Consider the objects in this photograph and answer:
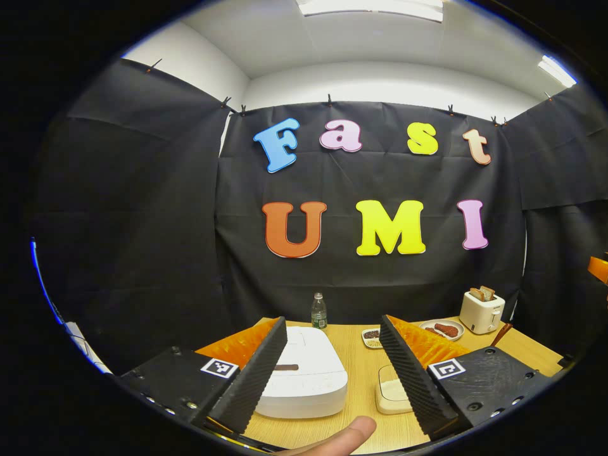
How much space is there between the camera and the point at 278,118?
1.067 meters

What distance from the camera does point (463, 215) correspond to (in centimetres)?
82.4

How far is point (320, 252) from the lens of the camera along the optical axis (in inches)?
38.96

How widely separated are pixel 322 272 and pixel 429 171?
84.4 centimetres

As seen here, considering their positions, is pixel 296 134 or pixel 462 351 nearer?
pixel 462 351

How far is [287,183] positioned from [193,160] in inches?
21.22

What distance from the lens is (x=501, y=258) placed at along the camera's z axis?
0.726 meters

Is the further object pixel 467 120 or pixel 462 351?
pixel 467 120

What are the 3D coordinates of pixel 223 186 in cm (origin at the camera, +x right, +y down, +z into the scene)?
(-46.0, -25.8, 104.9)

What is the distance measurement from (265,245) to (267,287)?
25.0 cm

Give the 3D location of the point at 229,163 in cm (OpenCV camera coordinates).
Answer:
(-44.4, -41.3, 106.3)

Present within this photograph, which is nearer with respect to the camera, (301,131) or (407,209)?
(407,209)

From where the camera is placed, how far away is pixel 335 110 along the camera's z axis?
1.016m

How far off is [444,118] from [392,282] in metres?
1.203

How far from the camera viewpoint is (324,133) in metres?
1.021

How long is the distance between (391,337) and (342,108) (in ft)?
4.216

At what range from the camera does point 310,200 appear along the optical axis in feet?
3.371

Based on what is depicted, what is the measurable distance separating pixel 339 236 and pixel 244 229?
0.499 meters

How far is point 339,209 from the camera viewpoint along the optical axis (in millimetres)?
1002

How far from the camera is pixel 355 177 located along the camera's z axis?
994 mm

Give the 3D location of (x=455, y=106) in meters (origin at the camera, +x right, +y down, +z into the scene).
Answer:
(0.989, -0.999, 0.857)
